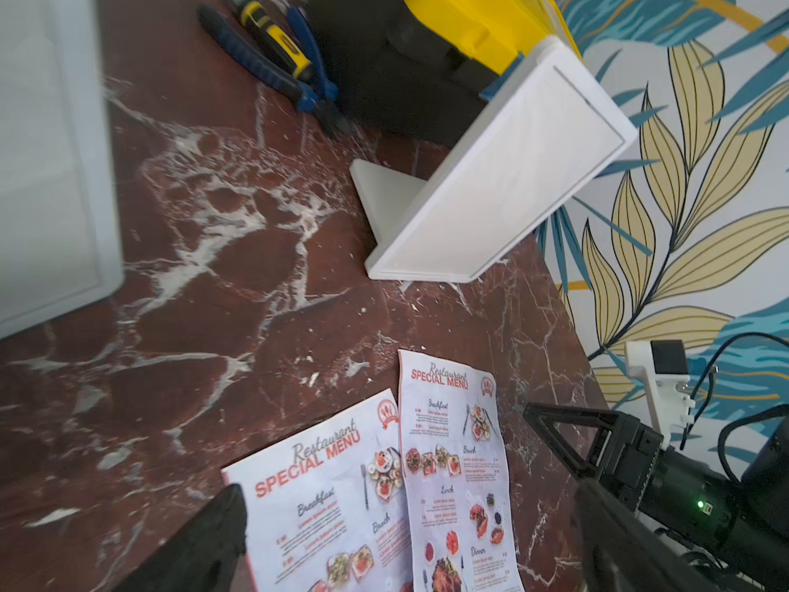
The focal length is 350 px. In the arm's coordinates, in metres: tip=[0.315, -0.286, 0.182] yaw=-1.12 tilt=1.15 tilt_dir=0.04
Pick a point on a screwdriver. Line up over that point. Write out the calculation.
Screwdriver: pixel (270, 35)
Going straight down, the gripper lands at: (220, 506)
Gap right in the image ≈ -0.059 m, after correcting for the viewing angle (in raw pixels, the point is right of the landing spot)
Gap up in the image ≈ 0.362 m
Image right, in the arm's axes = (cos(yaw), sin(yaw)) = (cos(-1.12), sin(-1.12)) = (0.436, -0.900)
Image up, in the arm's axes = (-sin(yaw), cos(yaw)) = (0.900, 0.436)
Move = gap right × image right + gap up × image up = -0.059 × (0.436, -0.900) + 0.362 × (0.900, 0.436) = (0.300, 0.211) m
New position = tip + move = (0.315, -0.286) + (0.300, 0.211) = (0.615, -0.075) m
Length of the move = √(0.300² + 0.211²) = 0.367 m
Already lined up (within 0.02 m)? 0.367 ≥ 0.02, so no
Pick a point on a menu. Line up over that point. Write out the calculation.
Menu: pixel (450, 432)
Going straight down, the gripper lands at: (220, 506)
Gap right in the image ≈ 0.195 m
Gap up in the image ≈ 0.061 m
Image right, in the arm's axes = (cos(yaw), sin(yaw)) = (cos(-1.12), sin(-1.12)) = (0.436, -0.900)
Image up, in the arm's axes = (-sin(yaw), cos(yaw)) = (0.900, 0.436)
Move = gap right × image right + gap up × image up = 0.195 × (0.436, -0.900) + 0.061 × (0.900, 0.436) = (0.140, -0.149) m
New position = tip + move = (0.315, -0.286) + (0.140, -0.149) = (0.455, -0.435) m
Length of the move = √(0.140² + (-0.149)²) = 0.204 m
Already lined up (within 0.02 m)? 0.204 ≥ 0.02, so no
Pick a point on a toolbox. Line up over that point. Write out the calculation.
Toolbox: pixel (416, 46)
Going straight down, the gripper lands at: (220, 506)
Gap right in the image ≈ 0.041 m
Gap up in the image ≈ 0.332 m
Image right, in the arm's axes = (cos(yaw), sin(yaw)) = (cos(-1.12), sin(-1.12)) = (0.436, -0.900)
Image up, in the arm's axes = (-sin(yaw), cos(yaw)) = (0.900, 0.436)
Move = gap right × image right + gap up × image up = 0.041 × (0.436, -0.900) + 0.332 × (0.900, 0.436) = (0.317, 0.108) m
New position = tip + move = (0.315, -0.286) + (0.317, 0.108) = (0.632, -0.178) m
Length of the move = √(0.317² + 0.108²) = 0.335 m
Already lined up (within 0.02 m)? 0.335 ≥ 0.02, so no
